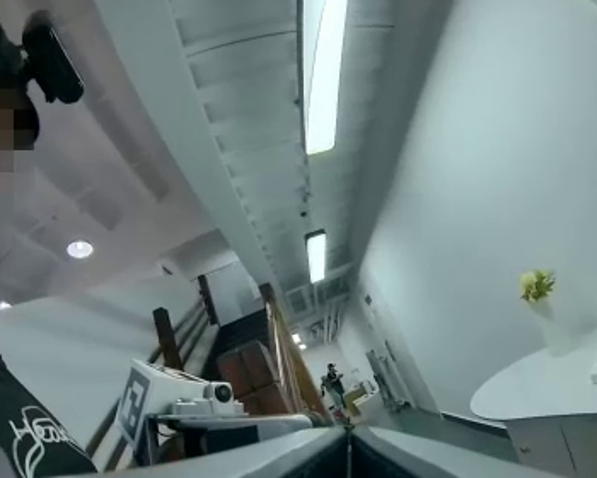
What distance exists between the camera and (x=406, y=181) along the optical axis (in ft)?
5.862

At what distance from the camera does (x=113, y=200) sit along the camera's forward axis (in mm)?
2341

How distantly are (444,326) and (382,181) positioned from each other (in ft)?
4.329

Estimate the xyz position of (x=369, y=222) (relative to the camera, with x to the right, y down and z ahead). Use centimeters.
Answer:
(73.3, -18.5, 266.2)

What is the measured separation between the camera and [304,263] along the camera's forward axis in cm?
359.8

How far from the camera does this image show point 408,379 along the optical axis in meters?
2.799

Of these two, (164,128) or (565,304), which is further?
(164,128)

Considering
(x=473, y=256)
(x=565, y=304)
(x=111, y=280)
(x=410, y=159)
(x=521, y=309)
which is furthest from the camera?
(x=111, y=280)

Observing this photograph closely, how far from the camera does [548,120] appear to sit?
2.249ft

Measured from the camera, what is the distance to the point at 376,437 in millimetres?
75

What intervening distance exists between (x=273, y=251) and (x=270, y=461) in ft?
9.979

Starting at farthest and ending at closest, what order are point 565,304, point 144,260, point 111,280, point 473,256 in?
point 144,260 → point 111,280 → point 473,256 → point 565,304

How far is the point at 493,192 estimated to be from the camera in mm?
1050

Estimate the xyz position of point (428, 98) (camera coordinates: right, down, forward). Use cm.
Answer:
(69.5, -83.4, 131.3)

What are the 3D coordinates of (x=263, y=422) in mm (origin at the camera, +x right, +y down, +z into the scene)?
(-26, 113, 137)

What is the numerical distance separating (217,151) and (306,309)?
3510 mm

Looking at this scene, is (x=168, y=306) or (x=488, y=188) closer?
(x=488, y=188)

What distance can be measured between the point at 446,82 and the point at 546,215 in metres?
0.832

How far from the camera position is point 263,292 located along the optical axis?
3.077 meters

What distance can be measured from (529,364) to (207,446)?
3.778 feet

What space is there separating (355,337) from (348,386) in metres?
0.908

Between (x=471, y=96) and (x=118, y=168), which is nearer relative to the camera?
(x=471, y=96)

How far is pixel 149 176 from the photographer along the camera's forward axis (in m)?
2.347
